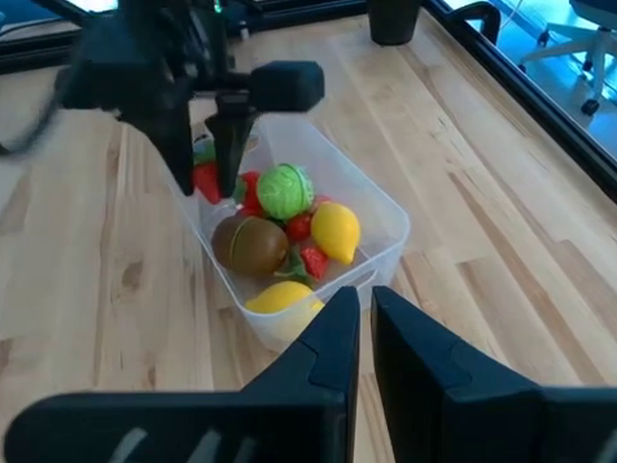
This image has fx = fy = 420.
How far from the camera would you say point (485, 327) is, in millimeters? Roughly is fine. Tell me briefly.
The distance from the camera to point (485, 327) is 340 millimeters.
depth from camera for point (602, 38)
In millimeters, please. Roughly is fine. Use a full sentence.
Seen from the camera, point (602, 38) lies at a depth of 1865 millimeters.
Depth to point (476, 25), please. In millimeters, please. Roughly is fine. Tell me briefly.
The depth of point (476, 25) is 637 millimeters.
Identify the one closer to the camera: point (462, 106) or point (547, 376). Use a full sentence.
In the comparison between point (462, 106) and point (547, 376), the closer to the camera is point (547, 376).
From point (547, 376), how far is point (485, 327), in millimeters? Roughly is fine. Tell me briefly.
Between point (547, 376) and point (485, 327), the distance is 56 millimeters.
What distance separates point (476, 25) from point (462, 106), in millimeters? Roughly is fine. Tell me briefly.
The Euclidean distance from point (476, 25) to point (462, 106) measures 204 millimeters.
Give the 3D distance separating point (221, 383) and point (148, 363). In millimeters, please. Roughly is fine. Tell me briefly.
Straight-line distance, point (221, 383) to point (148, 363): 64 millimeters.
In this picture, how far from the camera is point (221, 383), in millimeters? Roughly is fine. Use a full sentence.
From where the picture was taken, point (221, 383) is about 329 millimeters away.
